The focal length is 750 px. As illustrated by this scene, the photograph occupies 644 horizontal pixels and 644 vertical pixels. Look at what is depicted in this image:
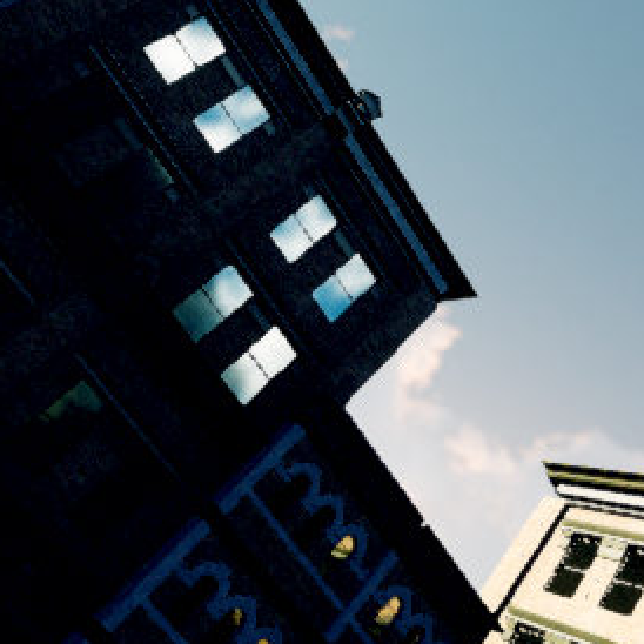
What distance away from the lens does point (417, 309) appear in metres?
19.8

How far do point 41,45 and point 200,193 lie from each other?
4238mm

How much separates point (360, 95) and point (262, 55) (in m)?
2.57

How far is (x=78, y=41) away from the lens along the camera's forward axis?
621 inches

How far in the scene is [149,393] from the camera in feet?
53.7

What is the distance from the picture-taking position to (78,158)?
1571 centimetres

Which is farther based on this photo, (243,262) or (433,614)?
(433,614)

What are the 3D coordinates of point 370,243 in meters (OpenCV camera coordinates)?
(1.31, -2.10, 19.15)

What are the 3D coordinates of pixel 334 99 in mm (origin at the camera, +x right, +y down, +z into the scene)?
(382, -5634, 18487)

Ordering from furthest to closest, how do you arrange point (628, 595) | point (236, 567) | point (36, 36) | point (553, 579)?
1. point (553, 579)
2. point (628, 595)
3. point (236, 567)
4. point (36, 36)

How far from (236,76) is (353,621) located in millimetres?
12809

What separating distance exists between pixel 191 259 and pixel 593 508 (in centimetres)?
1329

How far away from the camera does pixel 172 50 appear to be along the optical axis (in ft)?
55.5

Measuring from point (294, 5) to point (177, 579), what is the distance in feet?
42.7

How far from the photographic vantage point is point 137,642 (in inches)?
607

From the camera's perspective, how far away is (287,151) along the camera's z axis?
1800 centimetres

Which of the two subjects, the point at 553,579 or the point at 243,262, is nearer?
the point at 243,262

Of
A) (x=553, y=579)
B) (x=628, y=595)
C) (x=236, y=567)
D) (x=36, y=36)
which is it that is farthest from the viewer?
(x=553, y=579)

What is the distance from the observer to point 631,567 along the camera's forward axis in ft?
62.8

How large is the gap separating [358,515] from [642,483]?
27.1 ft

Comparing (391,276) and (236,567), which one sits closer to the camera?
(236,567)

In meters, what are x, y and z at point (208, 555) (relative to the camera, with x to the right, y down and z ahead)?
(-2.21, 4.65, 16.16)

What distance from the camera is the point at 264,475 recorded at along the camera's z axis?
16.9 m
